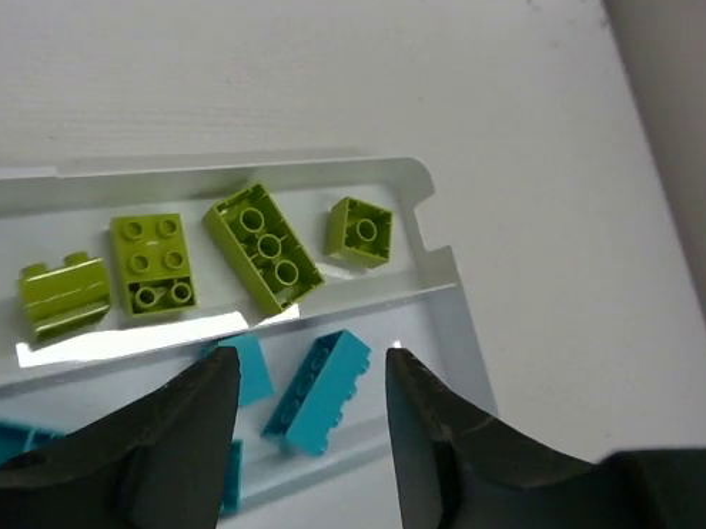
depth to the spot at (42, 455) = 7.5 centimetres
the spot at (116, 429) camera range = 8.7 centimetres
the spot at (382, 405) distance from viewpoint = 32.2 centimetres
